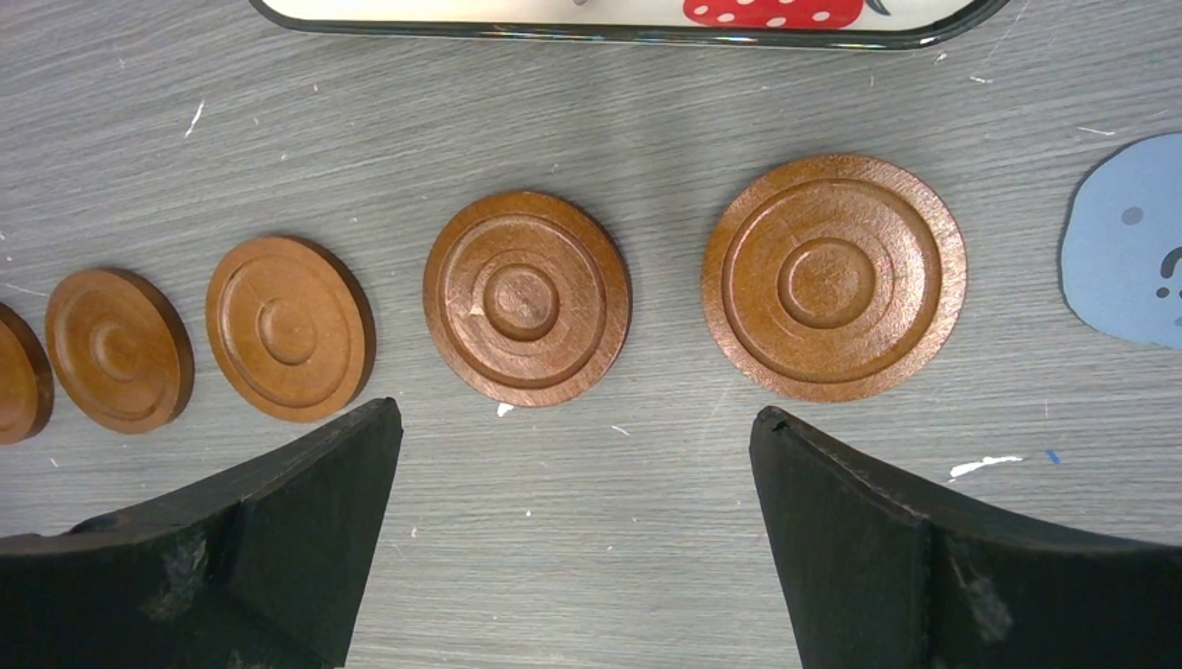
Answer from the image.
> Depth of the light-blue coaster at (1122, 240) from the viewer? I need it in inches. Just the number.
9.4
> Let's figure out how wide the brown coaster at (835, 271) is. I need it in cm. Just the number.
10.9
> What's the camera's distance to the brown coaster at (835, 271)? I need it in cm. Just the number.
26.5
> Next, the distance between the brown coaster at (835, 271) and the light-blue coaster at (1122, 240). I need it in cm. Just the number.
10.8
